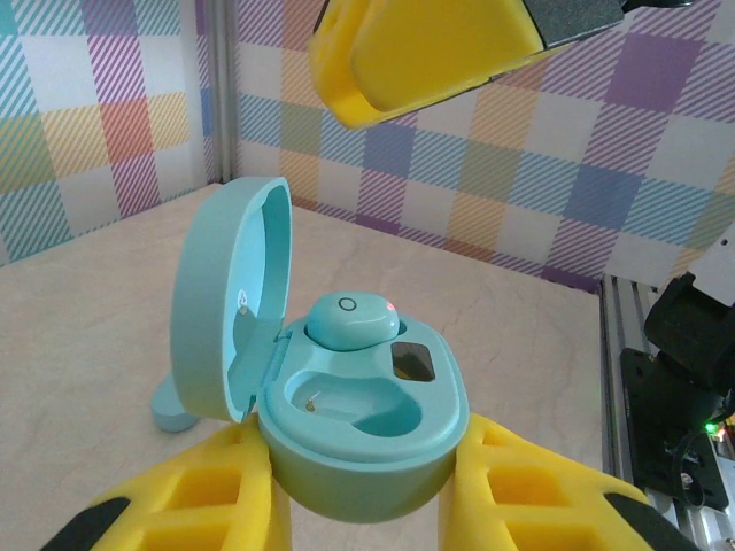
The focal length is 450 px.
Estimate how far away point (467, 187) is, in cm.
76.0
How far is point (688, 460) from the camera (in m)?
0.399
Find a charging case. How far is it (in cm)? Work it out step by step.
Position in the image: (327, 429)
Edge pixels: (175, 277), (462, 435)
Size in the image = √((462 − 175)² + (435 − 277)²) = 328 px
True size ≈ 5.1 cm
Distance from the camera = focal length × true size / size in the image = 450 × 5.1 / 328 = 7.0 cm
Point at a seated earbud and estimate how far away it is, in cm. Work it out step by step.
Position in the image: (346, 321)
Edge pixels: (307, 321), (399, 321)
Size in the image = 399 − 307 = 92 px
True size ≈ 2.1 cm
Distance from the camera = focal length × true size / size in the image = 450 × 2.1 / 92 = 10.3 cm
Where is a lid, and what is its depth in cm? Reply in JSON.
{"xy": [231, 287], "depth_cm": 6.2}
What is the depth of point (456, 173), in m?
0.759
